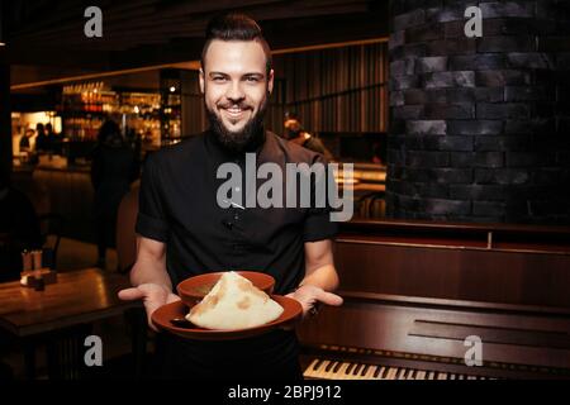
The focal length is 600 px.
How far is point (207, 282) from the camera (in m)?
1.554
